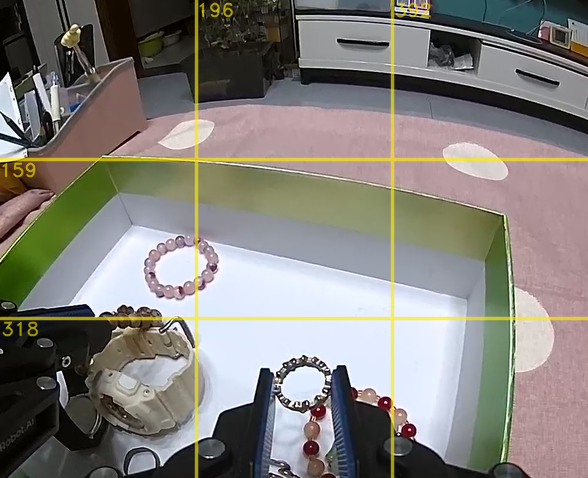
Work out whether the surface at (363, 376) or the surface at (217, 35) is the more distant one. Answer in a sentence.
Out of the surface at (363, 376) and the surface at (217, 35), the one further from the camera is the surface at (217, 35).
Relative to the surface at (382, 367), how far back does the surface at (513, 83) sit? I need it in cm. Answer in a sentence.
In this image, the surface at (513, 83) is behind the surface at (382, 367) by roughly 118.4 cm.
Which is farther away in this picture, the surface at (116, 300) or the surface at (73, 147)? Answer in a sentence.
In this photo, of the surface at (116, 300) and the surface at (73, 147), the more distant one is the surface at (73, 147).
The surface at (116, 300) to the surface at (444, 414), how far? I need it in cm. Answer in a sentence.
Between the surface at (116, 300) and the surface at (444, 414), the distance is 22.5 cm.
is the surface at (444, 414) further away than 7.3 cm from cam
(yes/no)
Yes
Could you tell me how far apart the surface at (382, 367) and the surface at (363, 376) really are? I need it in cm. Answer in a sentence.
The distance separating the surface at (382, 367) and the surface at (363, 376) is roughly 1.2 cm.
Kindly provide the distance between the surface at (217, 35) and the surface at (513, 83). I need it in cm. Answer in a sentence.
The actual distance between the surface at (217, 35) and the surface at (513, 83) is close to 146.7 cm.
